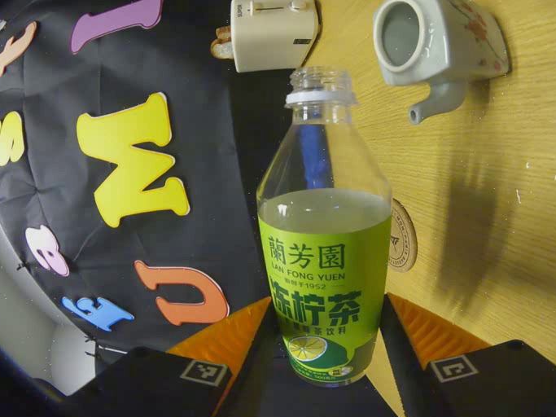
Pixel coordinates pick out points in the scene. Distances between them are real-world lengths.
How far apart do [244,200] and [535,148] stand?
0.615 m

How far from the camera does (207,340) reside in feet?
0.322

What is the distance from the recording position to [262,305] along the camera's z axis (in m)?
0.134

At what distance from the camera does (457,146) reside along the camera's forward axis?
0.514 ft

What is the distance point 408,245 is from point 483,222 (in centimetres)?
11.2

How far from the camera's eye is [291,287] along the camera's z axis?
10.2cm

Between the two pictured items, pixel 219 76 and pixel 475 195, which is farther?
pixel 219 76

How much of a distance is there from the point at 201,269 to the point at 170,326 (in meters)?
0.340

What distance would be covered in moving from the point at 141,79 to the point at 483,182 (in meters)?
0.721

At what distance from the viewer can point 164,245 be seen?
0.692 m

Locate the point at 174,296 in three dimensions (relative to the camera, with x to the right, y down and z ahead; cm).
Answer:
(-34.3, 31.7, 75.3)

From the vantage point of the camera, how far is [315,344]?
0.358ft

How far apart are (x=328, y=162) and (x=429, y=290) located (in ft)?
0.721

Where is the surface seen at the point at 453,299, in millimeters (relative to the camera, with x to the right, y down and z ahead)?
(153, 98, 184)

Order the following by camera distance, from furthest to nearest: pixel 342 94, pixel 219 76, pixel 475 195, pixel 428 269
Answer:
1. pixel 219 76
2. pixel 428 269
3. pixel 475 195
4. pixel 342 94

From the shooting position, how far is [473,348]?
0.066 metres

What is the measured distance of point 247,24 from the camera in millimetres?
308

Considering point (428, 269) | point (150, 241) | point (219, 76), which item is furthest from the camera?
point (150, 241)

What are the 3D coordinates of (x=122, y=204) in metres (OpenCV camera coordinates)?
(-0.435, -0.007, 0.631)

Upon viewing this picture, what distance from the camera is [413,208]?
0.231m

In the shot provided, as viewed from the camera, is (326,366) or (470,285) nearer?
(326,366)

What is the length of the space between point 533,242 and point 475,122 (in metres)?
0.101

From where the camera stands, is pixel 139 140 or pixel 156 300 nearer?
pixel 139 140
